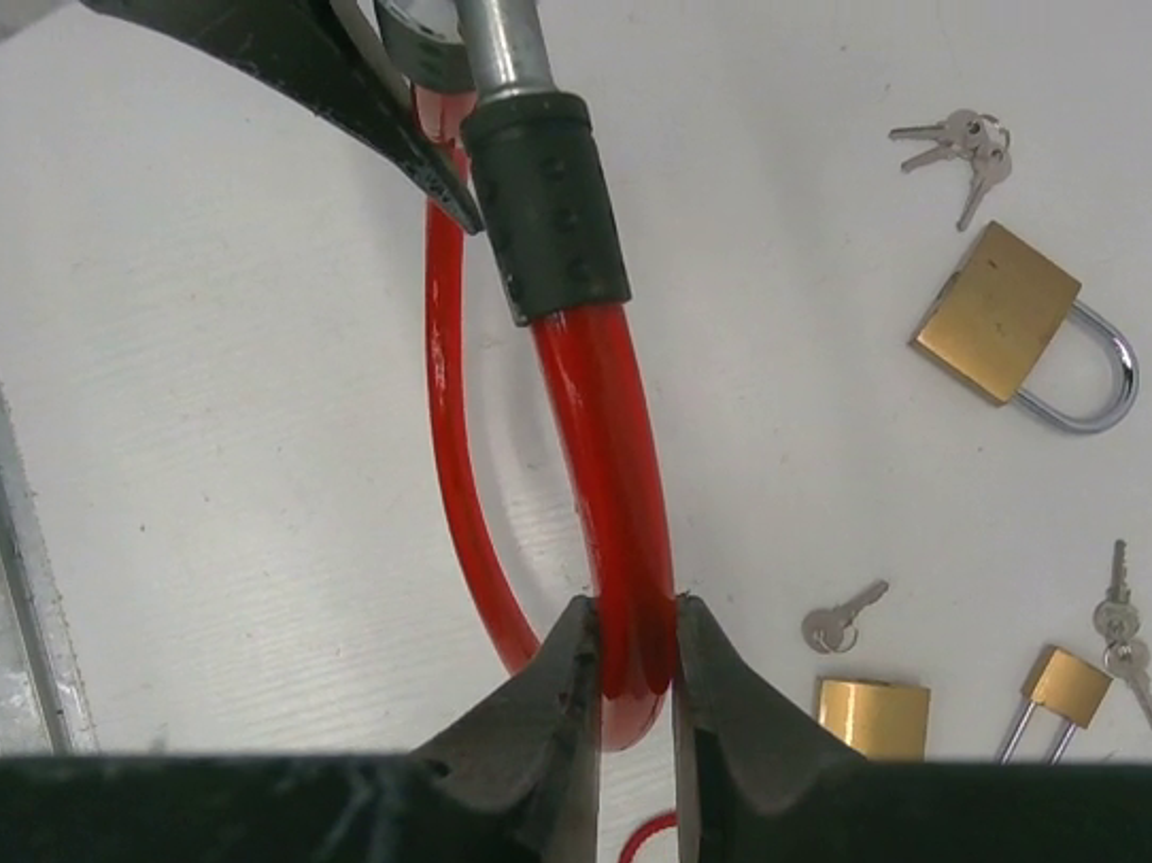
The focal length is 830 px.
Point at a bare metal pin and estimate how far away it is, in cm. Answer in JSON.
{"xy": [500, 49], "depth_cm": 11.0}
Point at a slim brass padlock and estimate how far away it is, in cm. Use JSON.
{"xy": [1068, 689], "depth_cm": 35.8}
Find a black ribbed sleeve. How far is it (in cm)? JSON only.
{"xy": [540, 202], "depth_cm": 10.9}
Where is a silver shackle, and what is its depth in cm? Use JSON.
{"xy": [1127, 375], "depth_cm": 37.2}
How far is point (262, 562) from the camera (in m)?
0.35
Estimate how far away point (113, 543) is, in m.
0.34
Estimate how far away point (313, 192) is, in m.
0.36
